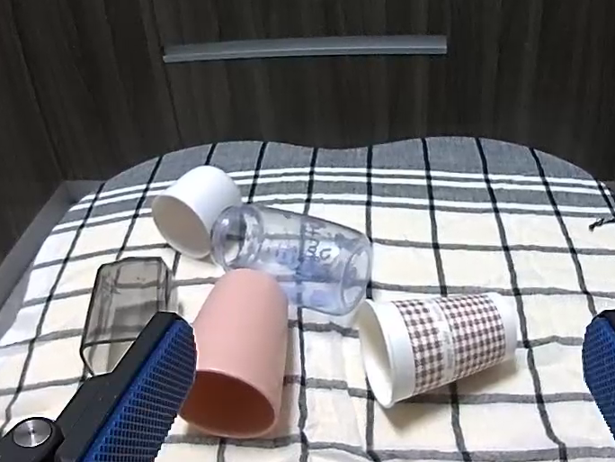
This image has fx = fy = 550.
1. Which direction, left or right in the image, do you nudge the patterned paper cup at <423, 343> to move it farther from the pink cup at <233, 400>?
Right.
2. If the patterned paper cup at <423, 343> is tapped gently on its right side as the camera sees it, so it shifts a bit, are the pink cup at <233, 400> and the patterned paper cup at <423, 343> further apart or closer together afterwards?
Closer together.
